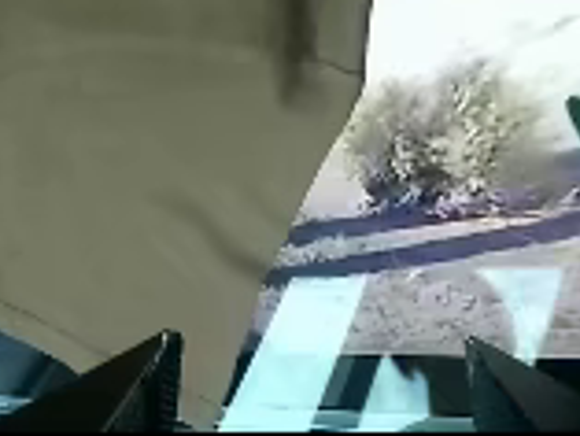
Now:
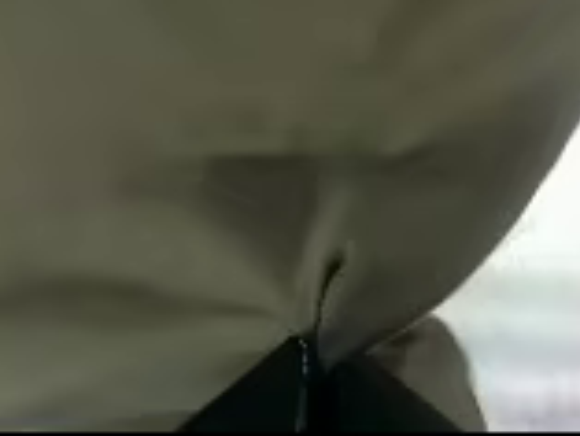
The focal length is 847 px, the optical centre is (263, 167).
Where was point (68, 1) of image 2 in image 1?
out of view
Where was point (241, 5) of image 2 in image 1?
out of view
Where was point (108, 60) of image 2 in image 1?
out of view
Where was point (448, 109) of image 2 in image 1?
out of view
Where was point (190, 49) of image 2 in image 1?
out of view
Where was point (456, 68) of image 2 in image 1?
out of view
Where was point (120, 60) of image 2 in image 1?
out of view
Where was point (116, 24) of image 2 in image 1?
out of view
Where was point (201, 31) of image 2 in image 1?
out of view
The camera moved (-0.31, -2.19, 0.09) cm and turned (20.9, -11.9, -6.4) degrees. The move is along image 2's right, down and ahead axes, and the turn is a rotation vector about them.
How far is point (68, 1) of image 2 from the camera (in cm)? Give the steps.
Match in image 1: out of view, so can't triangulate
Estimated depth ≈ 22.1 cm
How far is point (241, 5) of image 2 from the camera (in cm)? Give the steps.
Match in image 1: out of view, so can't triangulate
Estimated depth ≈ 21.2 cm
